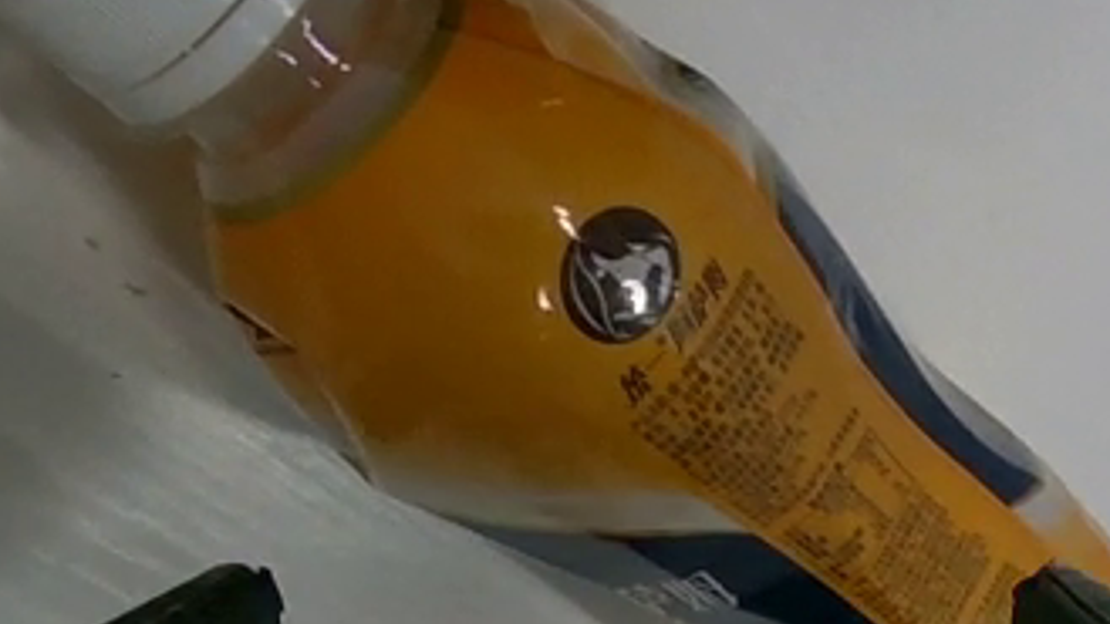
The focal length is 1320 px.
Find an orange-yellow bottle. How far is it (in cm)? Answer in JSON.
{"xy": [625, 349], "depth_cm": 12.8}
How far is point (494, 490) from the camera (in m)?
0.14
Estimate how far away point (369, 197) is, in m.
0.12
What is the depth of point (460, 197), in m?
0.12
